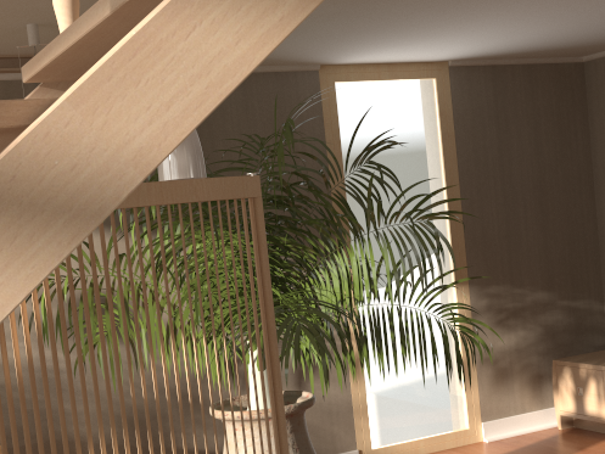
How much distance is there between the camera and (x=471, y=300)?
266 inches

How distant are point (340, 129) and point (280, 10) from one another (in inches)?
203

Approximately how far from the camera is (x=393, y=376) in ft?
21.4

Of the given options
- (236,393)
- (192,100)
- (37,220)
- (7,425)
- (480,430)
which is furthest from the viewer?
(480,430)

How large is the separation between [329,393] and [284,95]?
5.75 ft

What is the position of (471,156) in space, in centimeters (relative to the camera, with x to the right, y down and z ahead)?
(107, -44, 678)

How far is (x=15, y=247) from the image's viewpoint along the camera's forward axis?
1.13 m

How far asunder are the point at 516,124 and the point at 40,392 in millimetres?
3388

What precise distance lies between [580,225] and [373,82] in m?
1.77

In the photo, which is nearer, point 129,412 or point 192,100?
point 192,100

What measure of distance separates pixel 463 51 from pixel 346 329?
92.0 inches

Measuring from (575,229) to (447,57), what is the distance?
1502 mm

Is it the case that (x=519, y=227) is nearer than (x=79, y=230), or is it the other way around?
(x=79, y=230)

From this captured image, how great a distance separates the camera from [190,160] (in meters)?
3.17

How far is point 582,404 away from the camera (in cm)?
661

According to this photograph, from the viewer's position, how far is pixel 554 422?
697cm

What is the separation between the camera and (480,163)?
6806mm

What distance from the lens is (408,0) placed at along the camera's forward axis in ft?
15.2

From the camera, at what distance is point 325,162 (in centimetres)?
635

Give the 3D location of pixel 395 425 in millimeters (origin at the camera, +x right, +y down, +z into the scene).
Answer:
(564, 1209, 6506)

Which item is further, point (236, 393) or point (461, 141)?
point (461, 141)

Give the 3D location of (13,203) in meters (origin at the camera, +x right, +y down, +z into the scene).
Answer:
(-0.30, -0.02, 1.13)

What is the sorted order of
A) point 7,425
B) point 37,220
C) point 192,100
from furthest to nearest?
point 7,425
point 192,100
point 37,220
